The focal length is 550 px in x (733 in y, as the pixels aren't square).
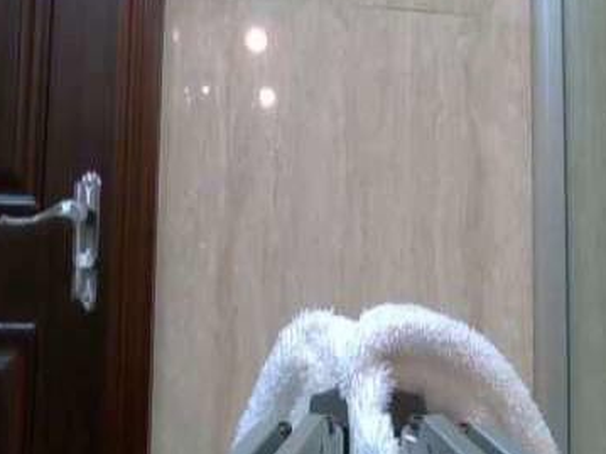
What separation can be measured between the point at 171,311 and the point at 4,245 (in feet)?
0.967

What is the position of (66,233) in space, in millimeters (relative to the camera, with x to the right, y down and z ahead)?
(-349, 8, 833)

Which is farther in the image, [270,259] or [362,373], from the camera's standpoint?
[270,259]

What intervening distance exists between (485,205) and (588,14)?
0.742 feet

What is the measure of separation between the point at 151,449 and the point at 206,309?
15.1cm

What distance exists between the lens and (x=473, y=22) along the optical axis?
2.490 feet

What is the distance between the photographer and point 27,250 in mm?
833

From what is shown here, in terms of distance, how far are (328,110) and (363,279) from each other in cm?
17.9

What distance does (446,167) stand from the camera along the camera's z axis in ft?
2.444

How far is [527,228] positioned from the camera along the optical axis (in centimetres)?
73.9

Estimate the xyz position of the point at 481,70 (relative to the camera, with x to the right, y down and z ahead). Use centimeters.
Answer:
(25.2, -16.5, 75.5)

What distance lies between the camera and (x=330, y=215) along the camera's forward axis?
740 mm

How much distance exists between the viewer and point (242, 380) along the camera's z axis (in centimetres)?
72.5

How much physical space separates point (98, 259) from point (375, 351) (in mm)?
706

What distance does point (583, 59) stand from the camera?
27.29 inches

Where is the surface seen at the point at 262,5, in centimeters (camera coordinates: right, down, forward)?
(-5.4, -22.7, 75.8)

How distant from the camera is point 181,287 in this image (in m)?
0.730

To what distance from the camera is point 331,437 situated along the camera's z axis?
17.1 centimetres

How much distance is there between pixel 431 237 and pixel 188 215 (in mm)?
327

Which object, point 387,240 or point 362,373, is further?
point 387,240
